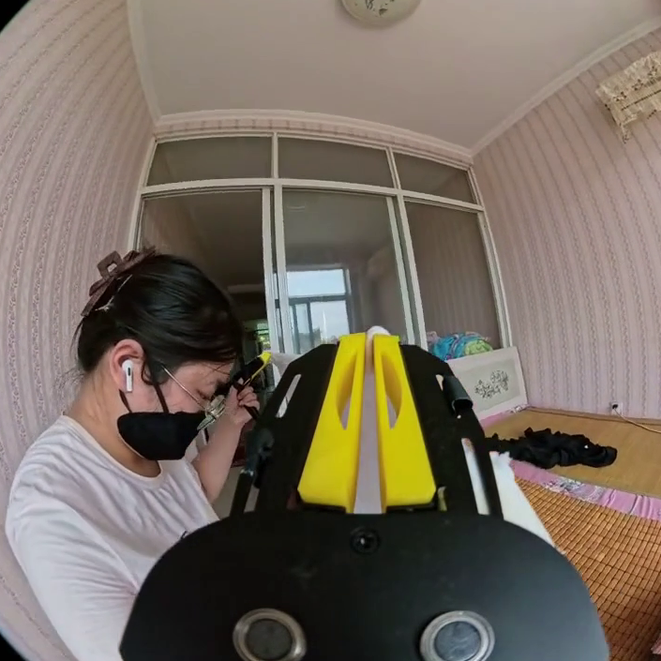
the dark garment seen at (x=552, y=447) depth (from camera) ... 0.93 m
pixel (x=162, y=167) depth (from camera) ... 1.50 m
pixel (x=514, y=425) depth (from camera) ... 1.42 m
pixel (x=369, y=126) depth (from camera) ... 1.76 m
